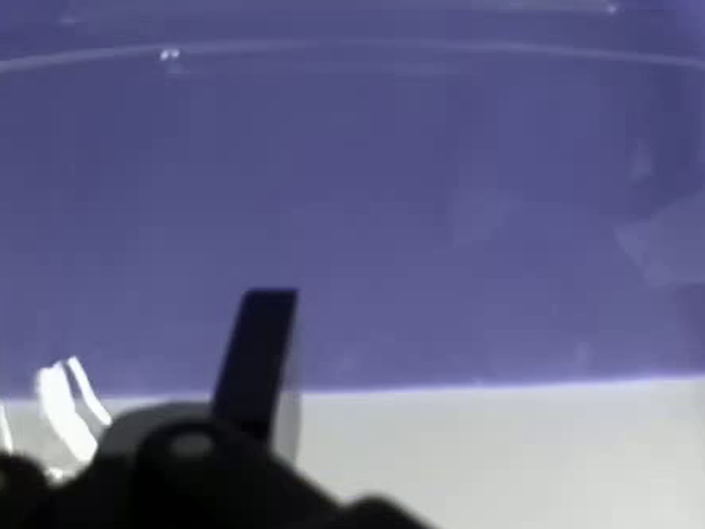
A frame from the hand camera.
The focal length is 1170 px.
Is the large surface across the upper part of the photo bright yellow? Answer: No, it is purple-blue.
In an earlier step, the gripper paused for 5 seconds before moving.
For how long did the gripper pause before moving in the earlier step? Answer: The gripper paused for 5 seconds.
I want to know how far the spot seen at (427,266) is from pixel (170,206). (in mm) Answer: Around 58 millimetres.
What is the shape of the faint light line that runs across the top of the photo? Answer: It is a long, gently curved arc.
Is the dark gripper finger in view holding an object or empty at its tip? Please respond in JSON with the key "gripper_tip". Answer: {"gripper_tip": "empty"}
